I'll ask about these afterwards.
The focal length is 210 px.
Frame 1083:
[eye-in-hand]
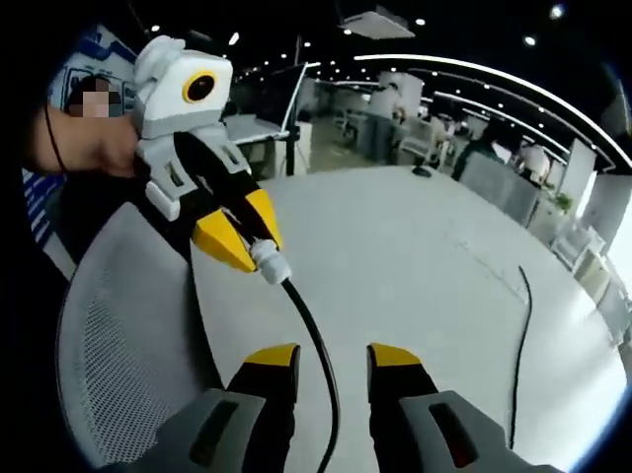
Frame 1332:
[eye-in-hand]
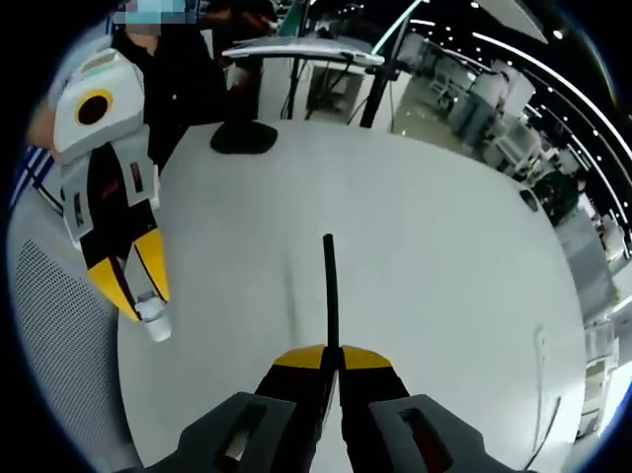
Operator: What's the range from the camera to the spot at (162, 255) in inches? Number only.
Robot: 4
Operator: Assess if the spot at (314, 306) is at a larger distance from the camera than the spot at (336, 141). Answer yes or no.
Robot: No
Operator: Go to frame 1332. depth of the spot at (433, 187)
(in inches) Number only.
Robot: 12
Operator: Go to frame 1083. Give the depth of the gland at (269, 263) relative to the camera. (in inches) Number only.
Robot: 5
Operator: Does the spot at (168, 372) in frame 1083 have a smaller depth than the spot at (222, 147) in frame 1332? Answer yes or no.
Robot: Yes
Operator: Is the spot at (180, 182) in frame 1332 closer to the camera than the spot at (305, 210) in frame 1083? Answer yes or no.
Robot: Yes
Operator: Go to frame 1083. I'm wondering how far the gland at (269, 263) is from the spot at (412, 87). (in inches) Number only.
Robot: 203
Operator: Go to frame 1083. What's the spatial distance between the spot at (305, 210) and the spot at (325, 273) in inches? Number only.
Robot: 8
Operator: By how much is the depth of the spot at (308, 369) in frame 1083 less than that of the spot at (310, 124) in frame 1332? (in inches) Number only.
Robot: 4
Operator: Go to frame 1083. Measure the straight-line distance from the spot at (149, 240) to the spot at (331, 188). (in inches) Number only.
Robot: 20
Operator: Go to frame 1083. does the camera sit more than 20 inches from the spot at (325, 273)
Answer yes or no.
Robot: No
